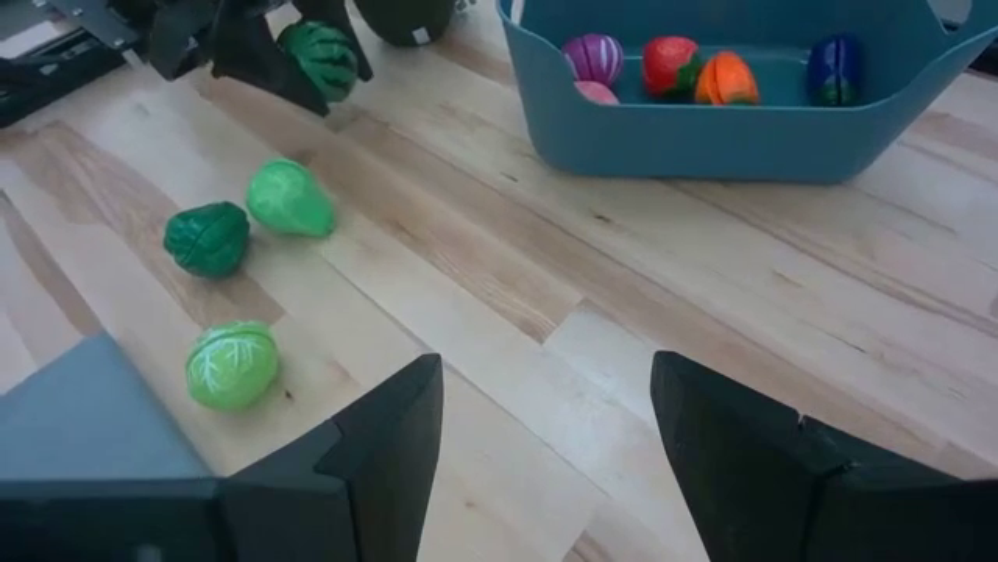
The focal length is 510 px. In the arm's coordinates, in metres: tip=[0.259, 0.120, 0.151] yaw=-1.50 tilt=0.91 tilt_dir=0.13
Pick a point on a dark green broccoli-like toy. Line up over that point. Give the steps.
Dark green broccoli-like toy: pixel (206, 239)
Where the gripper would land: (546, 499)
Gap right in the picture ≈ -0.215 m
Gap up in the picture ≈ 0.157 m
Picture right, in the arm's axes = (cos(yaw), sin(yaw)) = (cos(-1.50), sin(-1.50)) = (0.071, -0.997)
Picture up, in the arm's axes = (-sin(yaw), cos(yaw)) = (0.997, 0.071)
Move = gap right × picture right + gap up × picture up = -0.215 × (0.071, -0.997) + 0.157 × (0.997, 0.071) = (0.141, 0.226) m
Target = tip + move = (0.259, 0.120) + (0.141, 0.226) = (0.400, 0.346) m
Distance to move = √(0.141² + 0.226²) = 0.266 m
Already lined up (within 0.02 m)? 0.266 ≥ 0.02, so no
